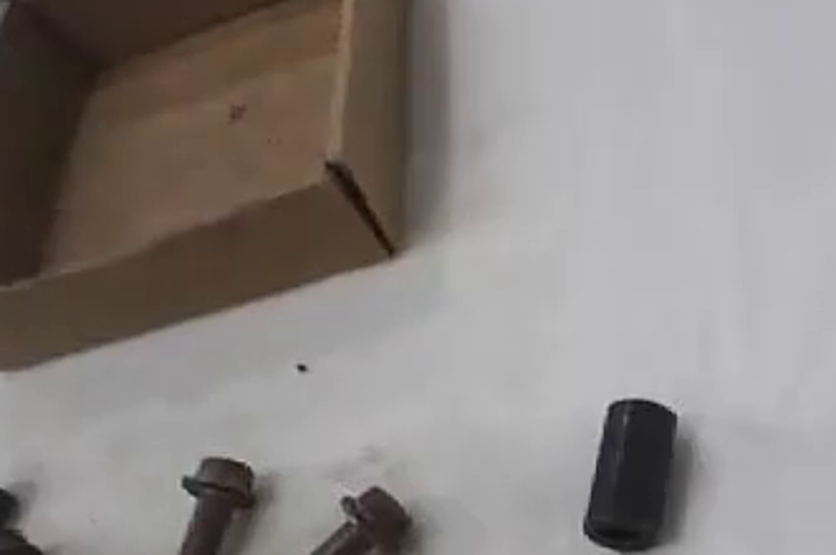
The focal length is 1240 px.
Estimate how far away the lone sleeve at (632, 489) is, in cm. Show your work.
Physical size ≈ 3.6 cm
Edge pixels: (620, 552), (650, 401)
Size in the image = √((650 − 620)² + (552 − 401)²) = 154 px
Distance from the camera = focal length × physical size / size in the image = 1240 × 3.6 / 154 = 29.0 cm
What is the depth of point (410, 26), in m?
0.426
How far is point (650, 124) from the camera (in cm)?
36.4
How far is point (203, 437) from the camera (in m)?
0.362
